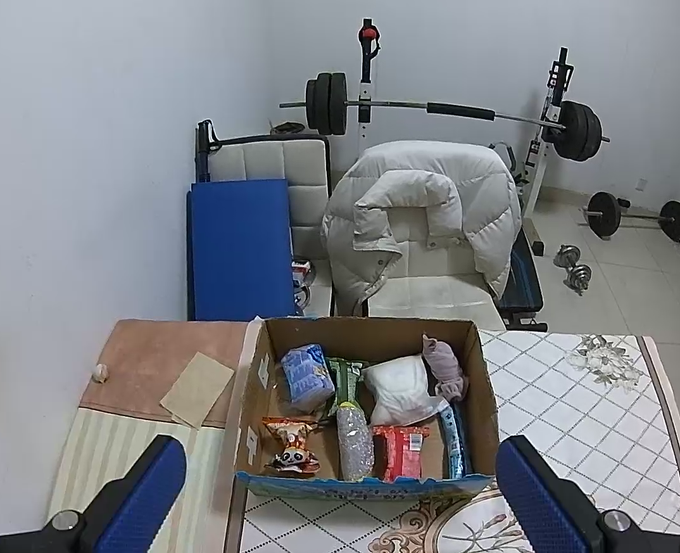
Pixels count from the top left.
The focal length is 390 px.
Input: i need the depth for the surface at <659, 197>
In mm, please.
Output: 2173 millimetres
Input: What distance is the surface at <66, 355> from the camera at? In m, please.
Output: 0.567 metres
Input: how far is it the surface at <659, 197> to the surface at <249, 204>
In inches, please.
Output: 115.1 inches
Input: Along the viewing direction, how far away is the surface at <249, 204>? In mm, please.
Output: 1086 millimetres
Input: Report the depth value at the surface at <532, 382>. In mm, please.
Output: 613 millimetres
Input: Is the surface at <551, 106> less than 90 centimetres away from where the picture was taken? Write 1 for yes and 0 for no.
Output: 0
